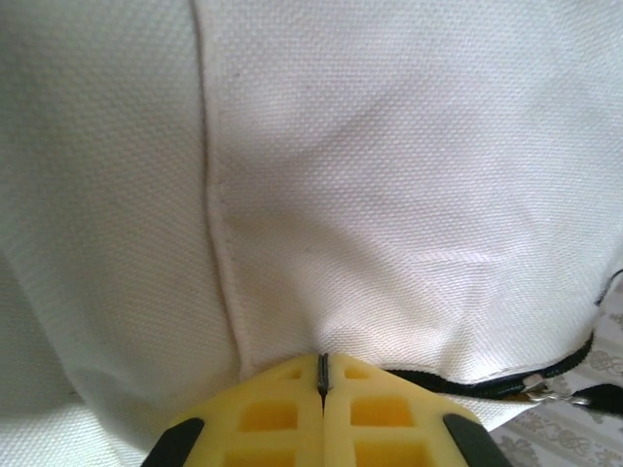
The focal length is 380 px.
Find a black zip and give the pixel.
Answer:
(487, 384)

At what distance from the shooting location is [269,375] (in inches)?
3.08

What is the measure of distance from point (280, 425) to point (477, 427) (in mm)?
35

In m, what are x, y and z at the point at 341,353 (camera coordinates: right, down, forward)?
(0.006, 0.028, 0.088)

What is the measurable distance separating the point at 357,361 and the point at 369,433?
0.03 meters

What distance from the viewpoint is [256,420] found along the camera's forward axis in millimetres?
71

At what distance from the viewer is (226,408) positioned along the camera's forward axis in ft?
0.22

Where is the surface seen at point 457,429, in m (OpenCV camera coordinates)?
(0.022, 0.030, 0.058)

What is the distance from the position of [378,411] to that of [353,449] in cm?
1.7

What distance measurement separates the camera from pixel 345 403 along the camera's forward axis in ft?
0.22

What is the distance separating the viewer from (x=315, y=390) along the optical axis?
0.07 m

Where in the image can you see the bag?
(389, 195)

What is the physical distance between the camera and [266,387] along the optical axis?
0.07 m

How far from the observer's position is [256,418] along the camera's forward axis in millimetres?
71

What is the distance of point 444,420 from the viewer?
61mm
